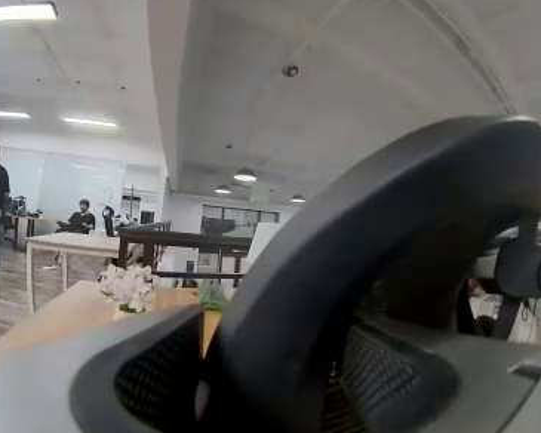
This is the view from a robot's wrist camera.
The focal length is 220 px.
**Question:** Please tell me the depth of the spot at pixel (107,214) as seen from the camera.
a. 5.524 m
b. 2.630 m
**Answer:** b

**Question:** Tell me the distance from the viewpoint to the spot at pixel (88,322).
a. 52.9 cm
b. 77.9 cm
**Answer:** a

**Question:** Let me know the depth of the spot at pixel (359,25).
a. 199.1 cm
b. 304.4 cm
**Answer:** a

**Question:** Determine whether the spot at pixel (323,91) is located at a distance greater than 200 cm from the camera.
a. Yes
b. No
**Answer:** a

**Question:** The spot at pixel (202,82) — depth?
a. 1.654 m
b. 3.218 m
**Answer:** b

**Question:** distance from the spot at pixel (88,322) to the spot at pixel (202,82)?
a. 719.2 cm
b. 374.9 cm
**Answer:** b

